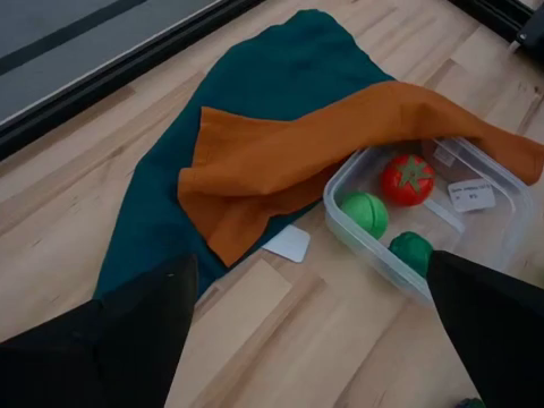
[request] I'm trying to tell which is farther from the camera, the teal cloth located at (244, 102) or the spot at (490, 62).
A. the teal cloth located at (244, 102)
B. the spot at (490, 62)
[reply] B
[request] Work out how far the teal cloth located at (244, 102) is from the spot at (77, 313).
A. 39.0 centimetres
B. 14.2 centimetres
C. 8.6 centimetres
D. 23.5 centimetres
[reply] A
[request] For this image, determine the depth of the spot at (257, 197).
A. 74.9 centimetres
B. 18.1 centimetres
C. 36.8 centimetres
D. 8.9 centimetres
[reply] C
